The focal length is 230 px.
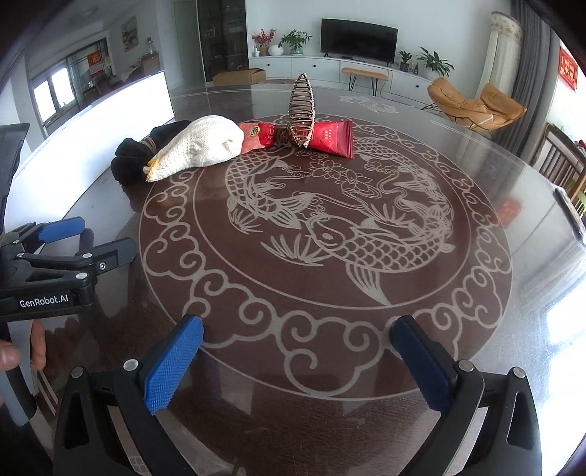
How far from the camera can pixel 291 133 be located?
0.650 ft

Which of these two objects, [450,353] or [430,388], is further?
[450,353]

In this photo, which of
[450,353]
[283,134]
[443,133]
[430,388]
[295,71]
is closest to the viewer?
[430,388]

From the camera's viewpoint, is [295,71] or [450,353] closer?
[450,353]

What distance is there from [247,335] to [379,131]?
0.282 metres

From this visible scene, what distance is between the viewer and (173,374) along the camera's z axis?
71 millimetres

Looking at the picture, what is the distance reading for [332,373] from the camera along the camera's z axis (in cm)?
9.7

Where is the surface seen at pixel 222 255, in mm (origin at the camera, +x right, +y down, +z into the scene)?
(-46, 2, 137)

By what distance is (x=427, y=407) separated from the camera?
81mm

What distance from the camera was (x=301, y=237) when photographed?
0.476 ft

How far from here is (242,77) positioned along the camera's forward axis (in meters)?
1.966

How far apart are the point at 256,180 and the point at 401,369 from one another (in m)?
0.173

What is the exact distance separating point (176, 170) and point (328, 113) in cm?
22.8

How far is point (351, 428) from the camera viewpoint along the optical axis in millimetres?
79

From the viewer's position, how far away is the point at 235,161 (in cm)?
20.2

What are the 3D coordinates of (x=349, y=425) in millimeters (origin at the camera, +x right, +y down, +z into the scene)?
(25, 81, 80)

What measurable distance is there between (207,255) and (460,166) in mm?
301

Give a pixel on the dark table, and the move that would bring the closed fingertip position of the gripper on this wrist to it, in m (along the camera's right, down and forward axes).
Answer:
[476,330], offset (0.113, 0.013, -0.027)
